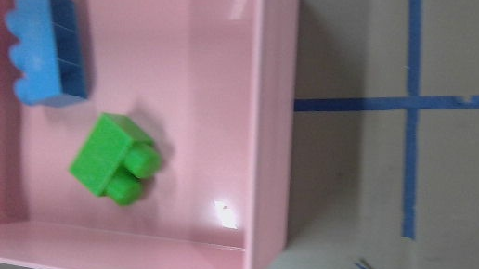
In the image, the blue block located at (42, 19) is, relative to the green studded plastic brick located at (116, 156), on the left.
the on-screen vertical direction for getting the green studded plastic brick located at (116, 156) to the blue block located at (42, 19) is up
